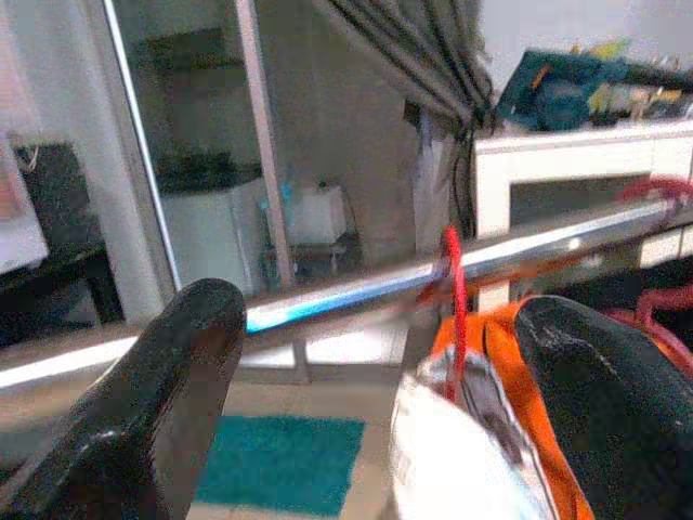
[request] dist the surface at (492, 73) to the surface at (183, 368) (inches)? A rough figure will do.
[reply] 51 in
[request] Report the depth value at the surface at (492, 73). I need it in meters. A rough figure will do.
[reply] 1.18 m
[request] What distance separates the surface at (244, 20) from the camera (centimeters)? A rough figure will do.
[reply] 115 cm
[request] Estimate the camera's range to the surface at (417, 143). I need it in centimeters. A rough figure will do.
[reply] 115 cm
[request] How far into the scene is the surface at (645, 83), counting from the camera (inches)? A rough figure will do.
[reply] 34 in
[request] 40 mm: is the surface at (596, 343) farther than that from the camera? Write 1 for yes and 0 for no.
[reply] 1
